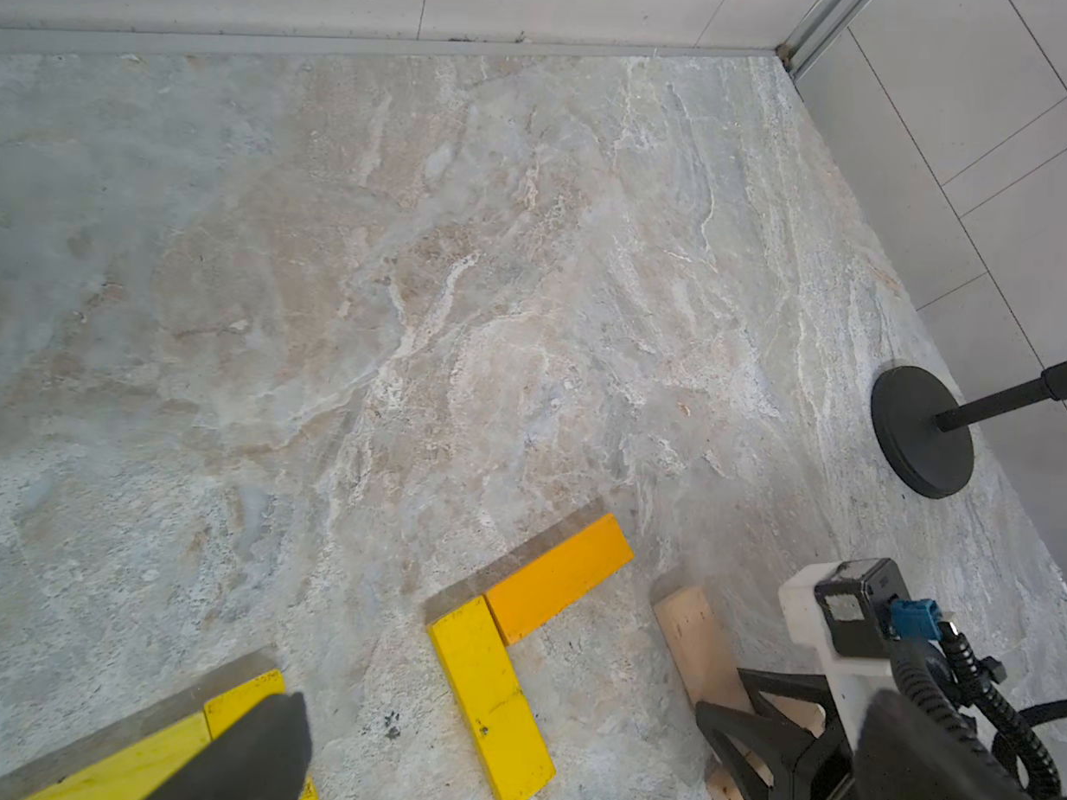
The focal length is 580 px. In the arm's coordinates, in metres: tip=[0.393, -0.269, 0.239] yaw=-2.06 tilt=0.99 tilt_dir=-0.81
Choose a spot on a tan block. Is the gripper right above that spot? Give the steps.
Tan block: pixel (691, 630)
Going straight down, the gripper lands at: (379, 693)
Offset right in the picture ≈ 0.171 m
Offset up in the picture ≈ 0.030 m
Picture right, in the arm's axes = (cos(yaw), sin(yaw)) = (cos(-2.06), sin(-2.06)) = (-0.470, -0.883)
Picture up, in the arm's axes = (-sin(yaw), cos(yaw)) = (0.883, -0.470)
Move = offset right * picture right + offset up * picture up = 0.171 * (-0.470, -0.883) + 0.030 * (0.883, -0.470) = (-0.054, -0.165) m
Target = tip + move = (0.393, -0.269) + (-0.054, -0.165) = (0.339, -0.434) m
Length of the move = sqrt((-0.054)^2 + (-0.165)^2) = 0.174 m
Lined up (within 0.02 m)? 0.174 >= 0.02, so no
